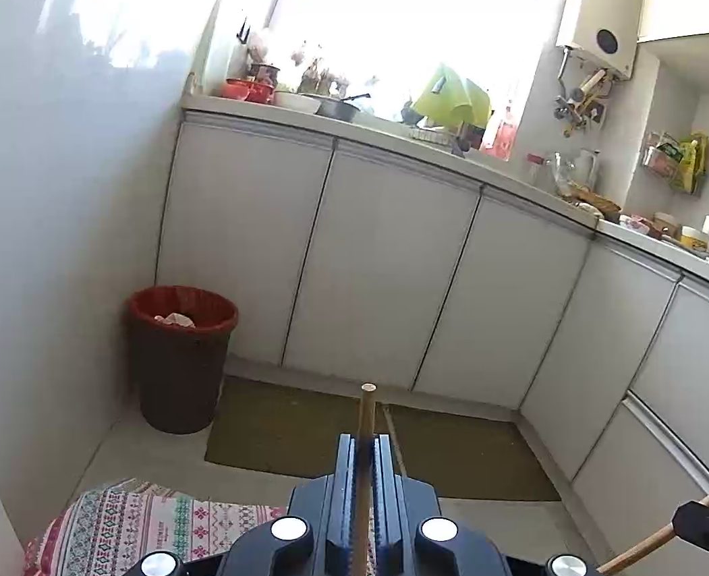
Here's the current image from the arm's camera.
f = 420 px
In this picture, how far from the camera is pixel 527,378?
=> 128.0 cm
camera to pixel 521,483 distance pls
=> 105.6 cm
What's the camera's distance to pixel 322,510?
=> 8.4 cm
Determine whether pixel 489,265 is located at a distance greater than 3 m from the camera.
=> nope
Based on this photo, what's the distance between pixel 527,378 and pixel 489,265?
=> 43.5 cm
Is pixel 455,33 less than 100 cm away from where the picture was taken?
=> nope
